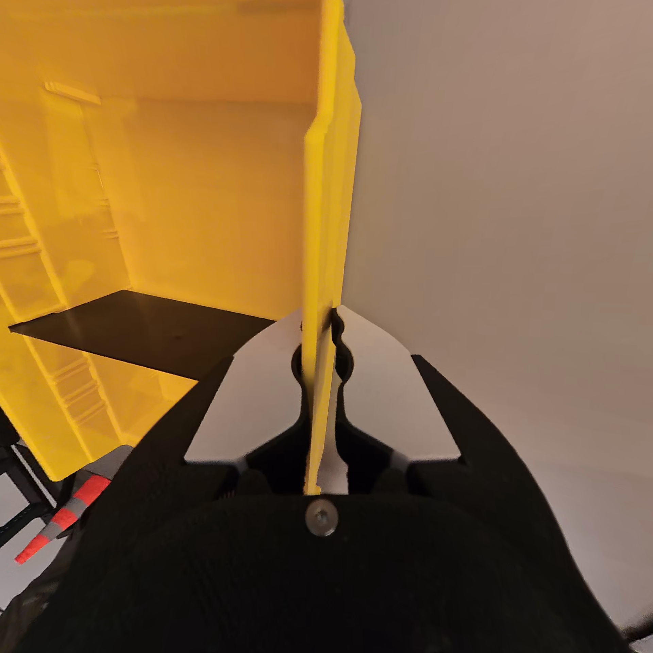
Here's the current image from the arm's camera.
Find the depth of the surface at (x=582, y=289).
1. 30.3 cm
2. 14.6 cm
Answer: 2.
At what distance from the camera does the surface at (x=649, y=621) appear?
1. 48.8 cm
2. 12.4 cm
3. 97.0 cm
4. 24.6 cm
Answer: 4.
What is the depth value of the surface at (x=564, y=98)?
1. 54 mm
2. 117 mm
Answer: 2.
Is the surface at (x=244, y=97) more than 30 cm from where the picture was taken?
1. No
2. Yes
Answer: 1.
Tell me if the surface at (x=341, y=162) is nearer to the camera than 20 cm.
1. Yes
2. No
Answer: 1.
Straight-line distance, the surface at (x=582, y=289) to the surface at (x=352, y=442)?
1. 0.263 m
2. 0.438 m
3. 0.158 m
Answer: 3.
